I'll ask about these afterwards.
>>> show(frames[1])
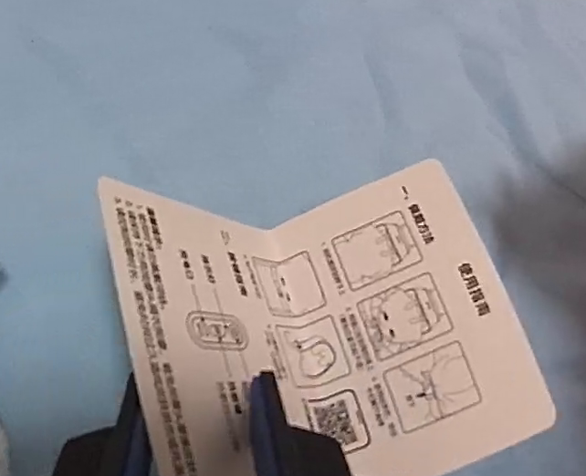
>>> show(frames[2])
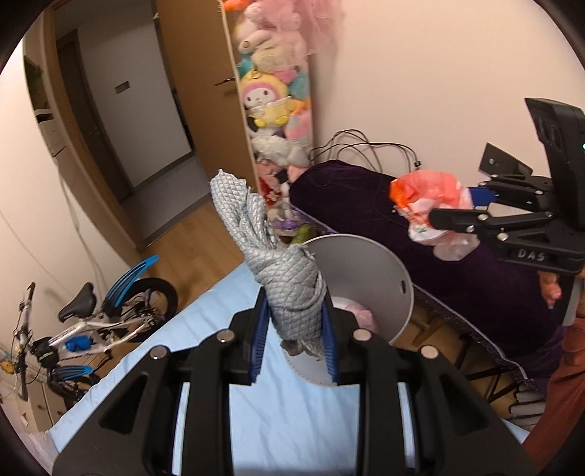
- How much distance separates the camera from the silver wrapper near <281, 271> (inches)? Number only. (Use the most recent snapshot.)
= 4.2
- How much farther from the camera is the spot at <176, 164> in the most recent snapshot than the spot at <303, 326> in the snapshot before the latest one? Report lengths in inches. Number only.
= 94.6
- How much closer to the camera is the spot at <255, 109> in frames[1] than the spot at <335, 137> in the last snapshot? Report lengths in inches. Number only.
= 24.6
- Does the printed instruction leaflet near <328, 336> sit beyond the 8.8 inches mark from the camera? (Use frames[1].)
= No
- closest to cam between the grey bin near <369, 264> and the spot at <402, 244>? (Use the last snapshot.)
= grey bin near <369, 264>
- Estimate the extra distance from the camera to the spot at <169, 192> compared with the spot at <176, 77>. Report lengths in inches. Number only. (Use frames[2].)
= 41.9
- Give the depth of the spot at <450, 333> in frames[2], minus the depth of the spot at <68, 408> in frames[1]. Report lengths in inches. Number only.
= 27.2
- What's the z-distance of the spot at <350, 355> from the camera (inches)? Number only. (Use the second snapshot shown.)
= 2.7
